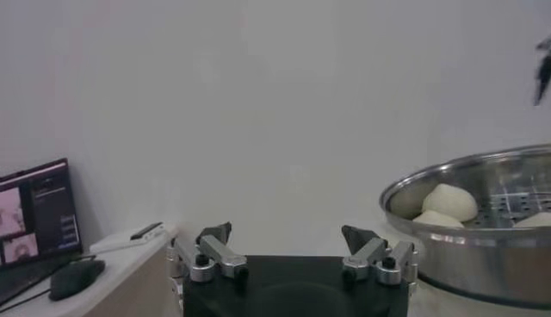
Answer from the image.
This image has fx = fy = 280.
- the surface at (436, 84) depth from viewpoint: 0.628 m
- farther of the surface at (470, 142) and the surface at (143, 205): the surface at (143, 205)
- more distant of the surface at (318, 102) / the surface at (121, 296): the surface at (121, 296)
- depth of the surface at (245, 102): 0.687 m
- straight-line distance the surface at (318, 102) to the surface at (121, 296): 0.744 m
